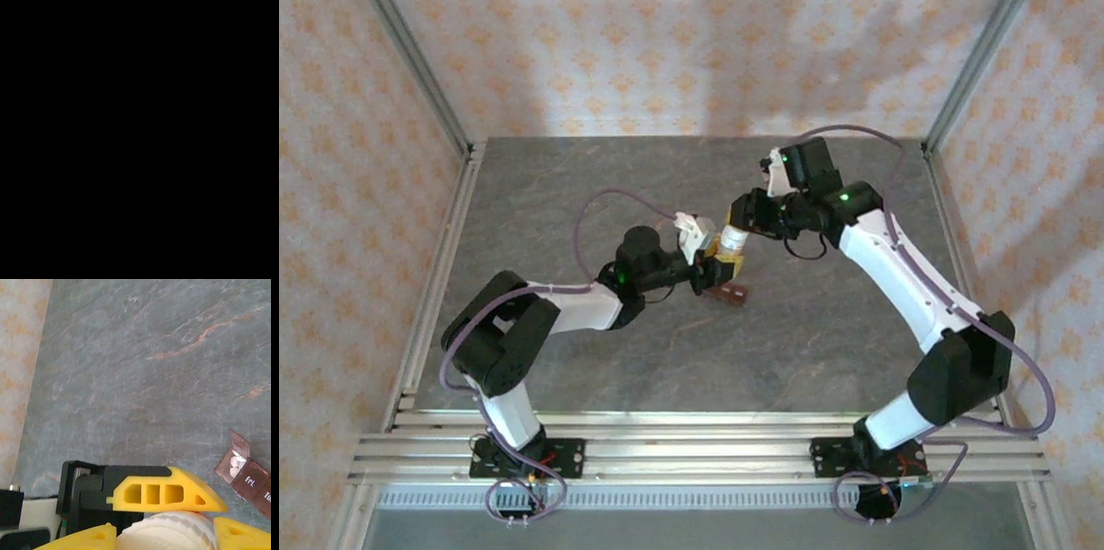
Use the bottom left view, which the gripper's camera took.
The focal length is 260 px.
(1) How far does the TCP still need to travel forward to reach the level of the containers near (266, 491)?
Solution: That'd be 15.1 centimetres.
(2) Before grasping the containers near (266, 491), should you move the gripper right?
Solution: Yes
